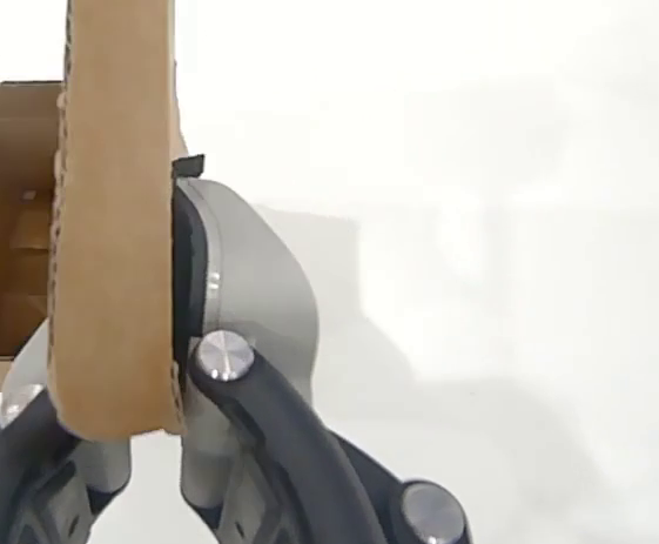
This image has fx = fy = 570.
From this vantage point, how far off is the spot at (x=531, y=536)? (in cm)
21.1 cm
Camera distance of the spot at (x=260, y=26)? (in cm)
25.7 cm
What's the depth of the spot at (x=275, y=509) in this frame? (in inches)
3.0 in
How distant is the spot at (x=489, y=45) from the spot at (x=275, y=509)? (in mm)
216 mm
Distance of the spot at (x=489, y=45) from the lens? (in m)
0.239 m
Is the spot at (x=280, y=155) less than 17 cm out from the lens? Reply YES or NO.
NO
